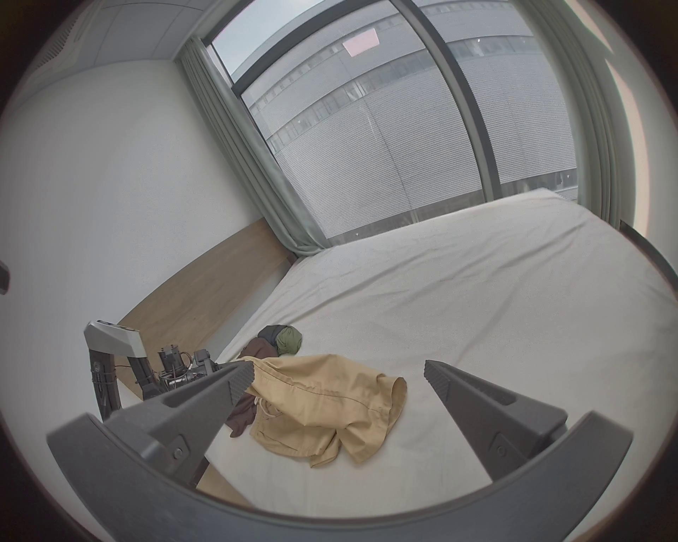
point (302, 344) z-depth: 66 centimetres
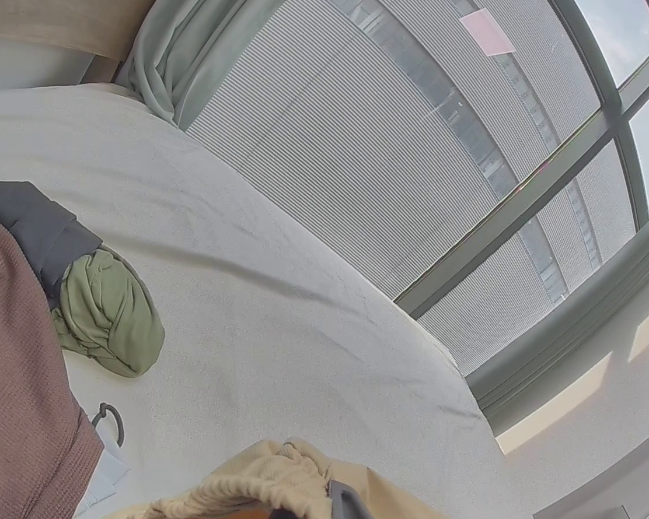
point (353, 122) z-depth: 119 centimetres
